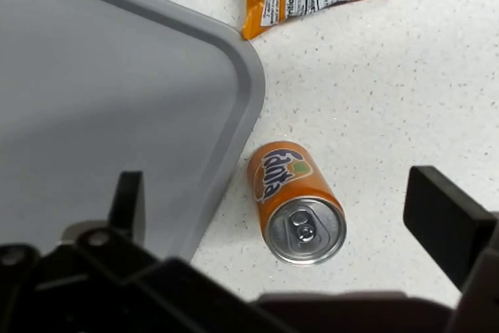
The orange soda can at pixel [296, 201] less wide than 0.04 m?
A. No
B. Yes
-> A.
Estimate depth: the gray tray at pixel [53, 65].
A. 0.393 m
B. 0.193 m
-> A.
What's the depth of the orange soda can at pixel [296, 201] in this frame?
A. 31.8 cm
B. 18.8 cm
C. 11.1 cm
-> A.
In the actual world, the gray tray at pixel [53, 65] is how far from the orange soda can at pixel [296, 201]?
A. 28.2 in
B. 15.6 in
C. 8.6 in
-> C.
